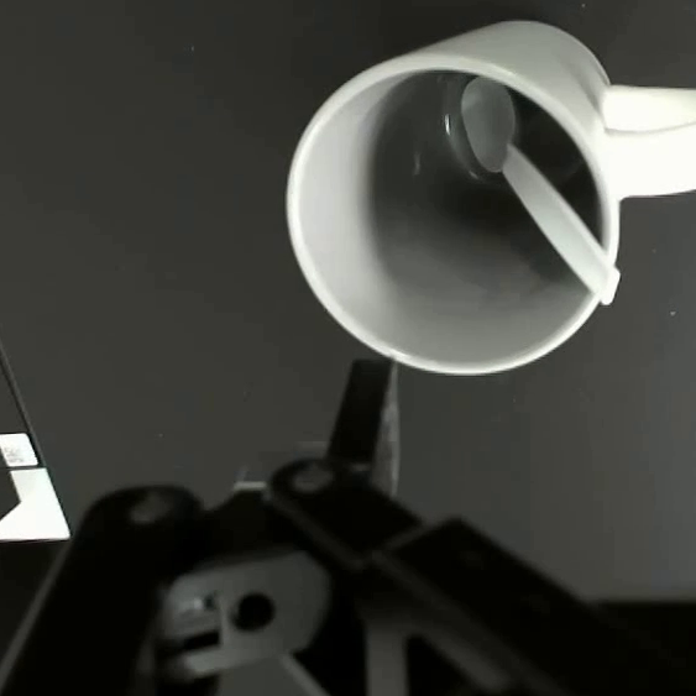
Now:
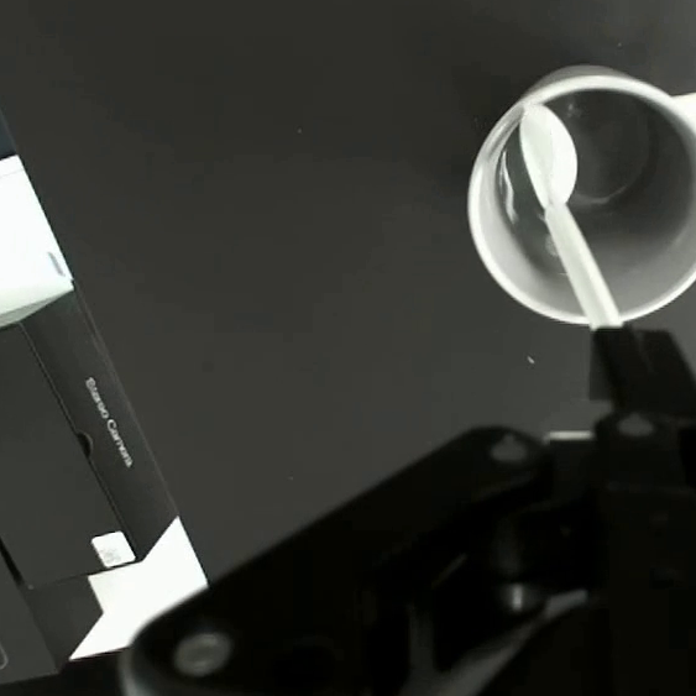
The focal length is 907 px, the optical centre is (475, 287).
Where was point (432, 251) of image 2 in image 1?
hidden
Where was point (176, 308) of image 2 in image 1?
[47, 227]
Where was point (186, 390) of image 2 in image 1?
[54, 318]
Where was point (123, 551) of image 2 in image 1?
[26, 454]
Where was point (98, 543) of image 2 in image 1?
[2, 441]
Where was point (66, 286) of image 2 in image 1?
hidden
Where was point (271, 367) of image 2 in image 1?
[147, 311]
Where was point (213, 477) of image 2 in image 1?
[78, 416]
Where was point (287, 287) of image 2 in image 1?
[170, 226]
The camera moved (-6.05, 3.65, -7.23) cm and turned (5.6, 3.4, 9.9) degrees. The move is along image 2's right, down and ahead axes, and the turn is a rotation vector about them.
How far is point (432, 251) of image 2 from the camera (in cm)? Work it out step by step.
Same point in image 1: hidden, so can't triangulate
Estimated depth ≈ 44.5 cm
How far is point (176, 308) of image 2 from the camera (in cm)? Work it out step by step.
Same point in image 1: (47, 227)
Lens distortion: small
With the camera's turn undone = (47, 227) rotated by (-5.6, -3.4, -9.9) degrees = (-18, 397)
Parallax in x = -18 − 176 = -194 px
Pixels from centre = -18 − 475 = -493 px
Depth = (focal length × move right − pixels from centre × move ahead) / parallax = (907 × (-6.05) − (-493) × (-7.23)) / (-194) = (-5487.35 − 3564.39) / (-194) = -9051.74 / (-194) = 46.7 cm
